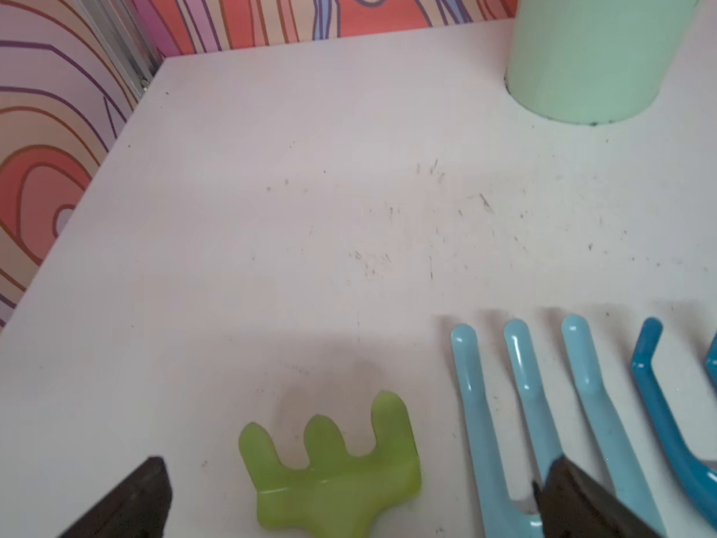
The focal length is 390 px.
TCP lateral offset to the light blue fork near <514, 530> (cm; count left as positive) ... -6.2
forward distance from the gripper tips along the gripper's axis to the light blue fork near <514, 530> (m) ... 0.026
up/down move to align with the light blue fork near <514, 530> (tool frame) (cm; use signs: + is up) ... -6.5
